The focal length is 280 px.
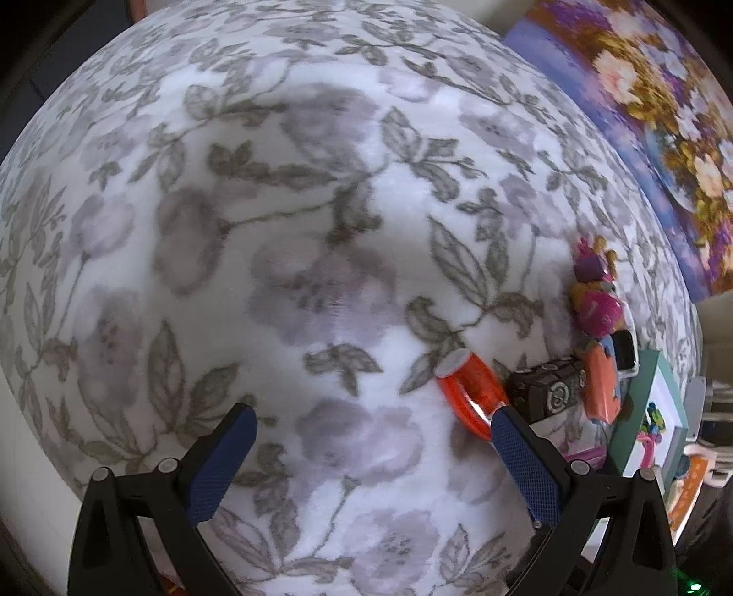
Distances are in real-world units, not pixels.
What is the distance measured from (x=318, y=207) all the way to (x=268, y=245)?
32 millimetres

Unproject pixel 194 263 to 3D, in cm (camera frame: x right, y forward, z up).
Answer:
(-8.9, 12.0, 3.0)

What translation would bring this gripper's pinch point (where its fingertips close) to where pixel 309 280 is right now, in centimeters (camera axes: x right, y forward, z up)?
(-2.9, 0.0, 5.5)

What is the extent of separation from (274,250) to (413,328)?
0.079m

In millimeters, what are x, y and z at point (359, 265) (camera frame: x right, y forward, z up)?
(-6, 136, 28)

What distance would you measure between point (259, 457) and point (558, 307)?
0.661ft

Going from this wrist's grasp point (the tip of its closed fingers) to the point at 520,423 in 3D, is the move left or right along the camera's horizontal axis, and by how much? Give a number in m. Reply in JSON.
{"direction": "right", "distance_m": 0.055}

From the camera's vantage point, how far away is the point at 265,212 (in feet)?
0.424

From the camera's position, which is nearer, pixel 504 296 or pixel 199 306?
pixel 199 306

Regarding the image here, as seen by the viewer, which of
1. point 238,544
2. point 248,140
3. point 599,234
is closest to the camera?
point 238,544

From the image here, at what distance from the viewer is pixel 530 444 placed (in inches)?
2.99

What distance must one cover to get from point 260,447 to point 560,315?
198 mm

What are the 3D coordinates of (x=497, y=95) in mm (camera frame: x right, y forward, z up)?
(119, 180, 214)

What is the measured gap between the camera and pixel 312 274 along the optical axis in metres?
0.131

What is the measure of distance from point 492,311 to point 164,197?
20.2cm

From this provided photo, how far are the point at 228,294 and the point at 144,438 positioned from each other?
0.094 m

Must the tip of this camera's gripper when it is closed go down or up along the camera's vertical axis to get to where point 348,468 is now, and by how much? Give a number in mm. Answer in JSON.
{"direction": "down", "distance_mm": 37}

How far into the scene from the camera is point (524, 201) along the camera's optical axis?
0.165 m

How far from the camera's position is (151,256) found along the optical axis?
0.115 m

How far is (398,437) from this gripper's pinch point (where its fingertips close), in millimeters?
26

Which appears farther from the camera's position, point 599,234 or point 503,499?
point 599,234

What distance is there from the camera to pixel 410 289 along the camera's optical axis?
0.460 feet

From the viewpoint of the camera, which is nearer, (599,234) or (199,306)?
(199,306)

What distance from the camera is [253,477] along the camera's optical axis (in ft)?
0.379

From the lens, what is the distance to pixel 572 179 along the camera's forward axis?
0.185m

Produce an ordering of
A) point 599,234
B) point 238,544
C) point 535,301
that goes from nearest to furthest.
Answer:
1. point 238,544
2. point 535,301
3. point 599,234

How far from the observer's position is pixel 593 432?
0.163 meters
